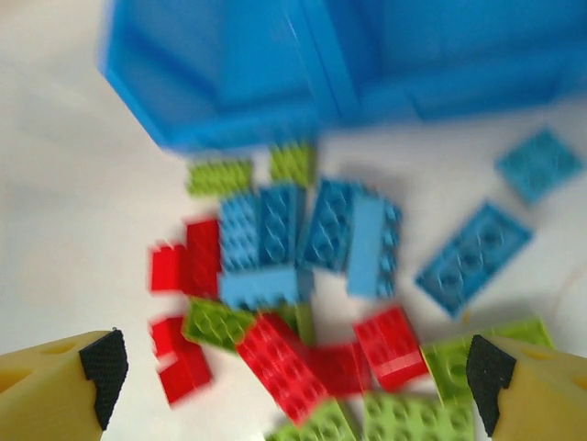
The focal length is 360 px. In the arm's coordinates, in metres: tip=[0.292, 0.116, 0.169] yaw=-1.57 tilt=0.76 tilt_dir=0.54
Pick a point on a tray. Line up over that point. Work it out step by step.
Tray: at (230, 92)
Going straight down, the gripper lands at: (399, 310)
Offset right in the image: about -0.146 m
Offset up in the image: about 0.188 m
Image right, in the arm's axes = (cos(yaw), sin(yaw)) = (cos(-1.57), sin(-1.57)) = (0.001, -1.000)
Image up, in the arm's axes = (-sin(yaw), cos(yaw)) = (1.000, 0.001)
Move = offset right * image right + offset up * image up = -0.146 * (0.001, -1.000) + 0.188 * (1.000, 0.001) = (0.188, 0.146) m
New position = tip + move = (0.292, 0.116) + (0.188, 0.146) = (0.480, 0.262) m
Distance to move = sqrt(0.188^2 + 0.146^2) = 0.238 m
Lined up already (within 0.02 m)? 0.238 >= 0.02, so no
